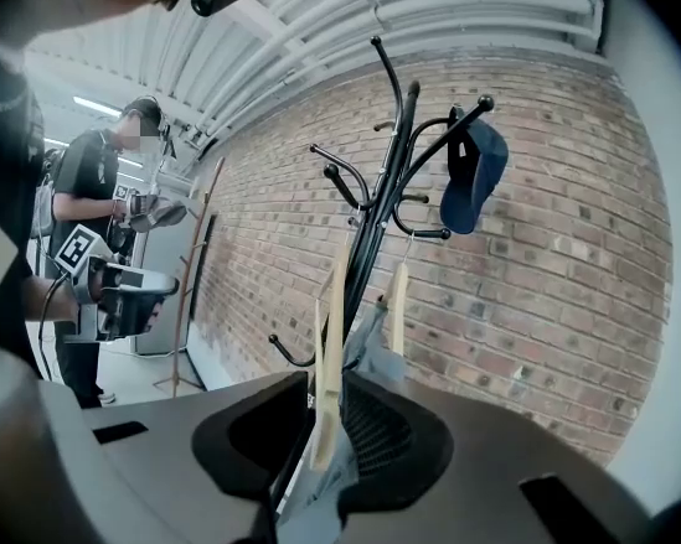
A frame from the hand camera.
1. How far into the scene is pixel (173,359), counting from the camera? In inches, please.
It's roughly 50.7 inches from the lens.
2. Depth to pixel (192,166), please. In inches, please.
It's 119.3 inches away.
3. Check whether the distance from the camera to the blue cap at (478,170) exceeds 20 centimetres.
Yes.
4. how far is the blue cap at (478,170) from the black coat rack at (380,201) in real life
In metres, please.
~0.195 metres
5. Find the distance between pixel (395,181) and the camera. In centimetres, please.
That's 32.5 centimetres.
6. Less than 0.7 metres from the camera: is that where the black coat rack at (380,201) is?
Yes.
